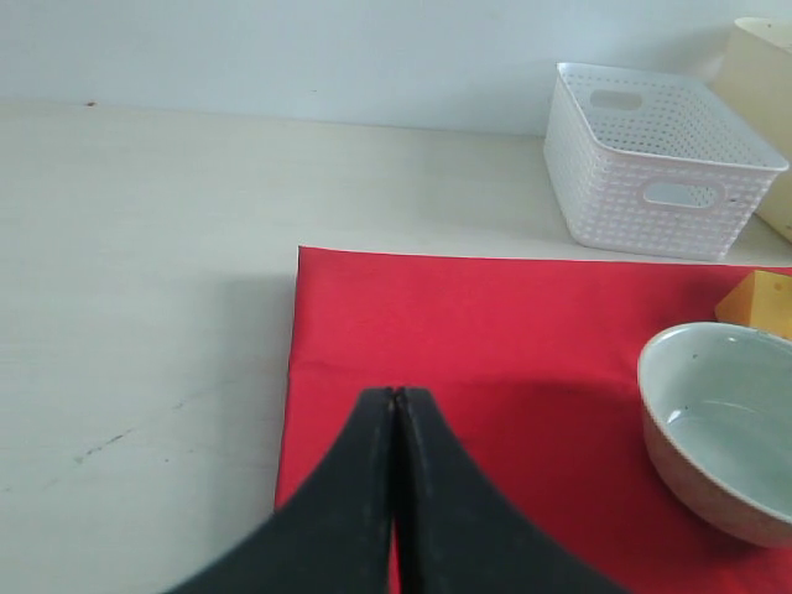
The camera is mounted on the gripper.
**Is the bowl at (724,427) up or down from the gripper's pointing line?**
Down

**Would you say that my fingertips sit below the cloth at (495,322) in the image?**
Yes

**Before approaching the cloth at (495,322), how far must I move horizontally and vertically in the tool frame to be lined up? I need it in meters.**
0.063 meters right, 0.094 meters down

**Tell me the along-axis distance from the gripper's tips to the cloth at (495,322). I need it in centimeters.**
~24.8 centimeters

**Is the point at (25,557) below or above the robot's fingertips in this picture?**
Below

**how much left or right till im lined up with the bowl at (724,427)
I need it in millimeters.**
175 millimeters right

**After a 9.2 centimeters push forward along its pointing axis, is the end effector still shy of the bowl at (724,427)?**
Yes

